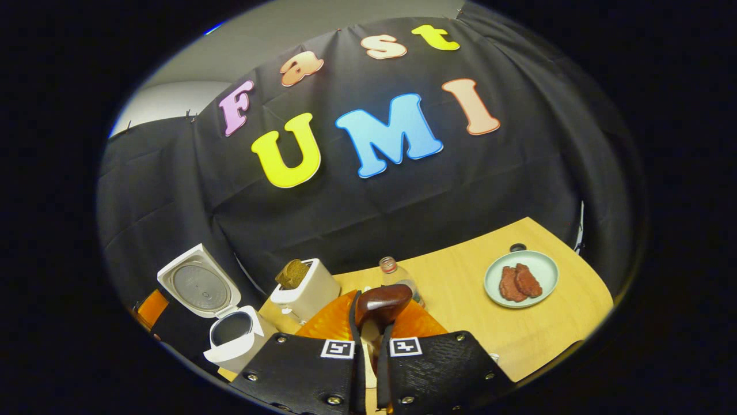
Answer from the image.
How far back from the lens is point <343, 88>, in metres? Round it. 0.57 m.
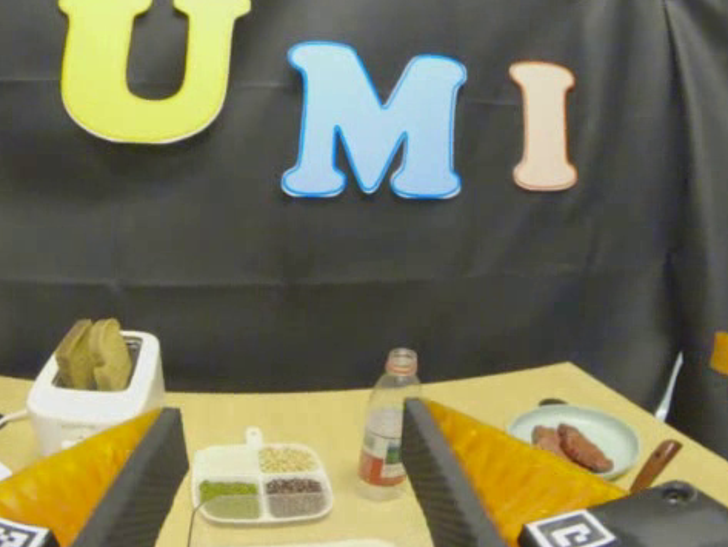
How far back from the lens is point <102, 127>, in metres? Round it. 0.74 m.
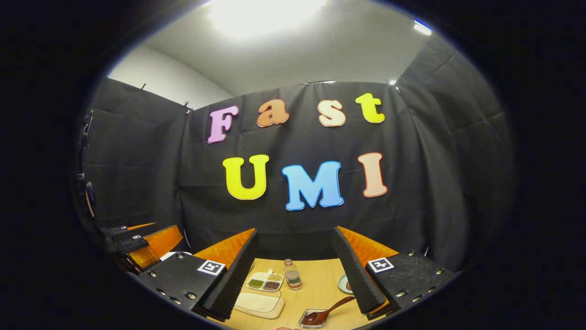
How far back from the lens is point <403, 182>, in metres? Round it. 0.73 m.
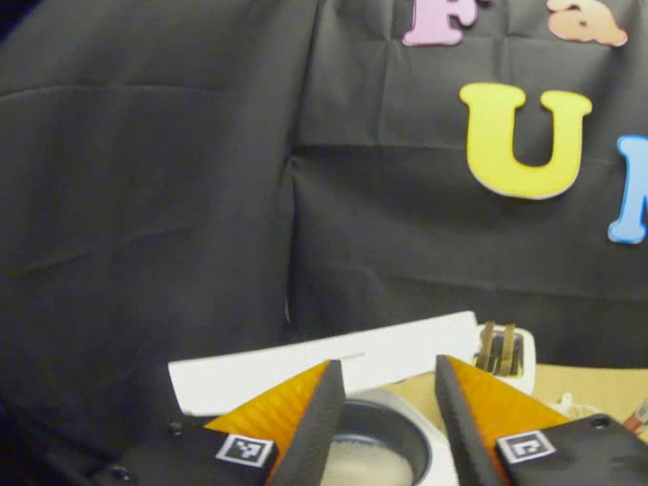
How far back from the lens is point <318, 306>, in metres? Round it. 1.08 m.
